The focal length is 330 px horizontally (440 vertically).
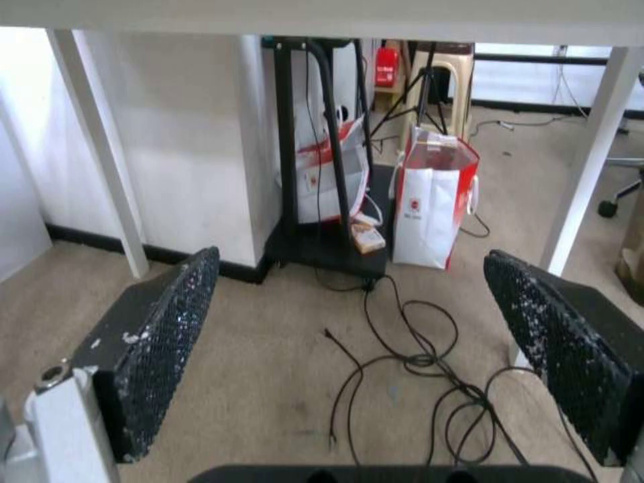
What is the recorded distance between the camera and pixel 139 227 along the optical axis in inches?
44.80

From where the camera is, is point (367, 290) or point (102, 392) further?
point (367, 290)

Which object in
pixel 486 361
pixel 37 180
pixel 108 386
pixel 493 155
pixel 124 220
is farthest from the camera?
pixel 493 155

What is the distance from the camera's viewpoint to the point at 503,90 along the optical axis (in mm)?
2455

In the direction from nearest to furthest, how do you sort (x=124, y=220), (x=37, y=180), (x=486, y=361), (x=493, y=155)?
1. (x=486, y=361)
2. (x=124, y=220)
3. (x=37, y=180)
4. (x=493, y=155)

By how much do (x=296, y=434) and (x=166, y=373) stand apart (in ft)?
2.375

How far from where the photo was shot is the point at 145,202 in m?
1.082

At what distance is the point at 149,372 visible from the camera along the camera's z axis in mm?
76

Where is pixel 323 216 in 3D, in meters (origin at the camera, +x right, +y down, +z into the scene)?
(-0.012, -0.070, 1.111)

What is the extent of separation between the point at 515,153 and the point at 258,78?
1617 millimetres

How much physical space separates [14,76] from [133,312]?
139.0 cm

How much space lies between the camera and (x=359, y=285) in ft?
3.576

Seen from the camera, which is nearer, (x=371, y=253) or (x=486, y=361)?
(x=486, y=361)

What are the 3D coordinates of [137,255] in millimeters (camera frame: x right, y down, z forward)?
(-643, 28, 1096)

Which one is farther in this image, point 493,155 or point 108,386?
point 493,155

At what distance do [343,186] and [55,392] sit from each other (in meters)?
0.966

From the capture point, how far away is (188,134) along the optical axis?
0.932m

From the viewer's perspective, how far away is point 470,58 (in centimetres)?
161.9

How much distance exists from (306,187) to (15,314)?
96.0 centimetres

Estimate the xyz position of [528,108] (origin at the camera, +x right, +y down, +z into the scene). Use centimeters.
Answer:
(152.4, -77.3, 245.6)

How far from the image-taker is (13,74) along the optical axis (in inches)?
39.82

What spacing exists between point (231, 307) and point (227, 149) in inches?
14.28

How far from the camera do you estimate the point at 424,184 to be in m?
1.042
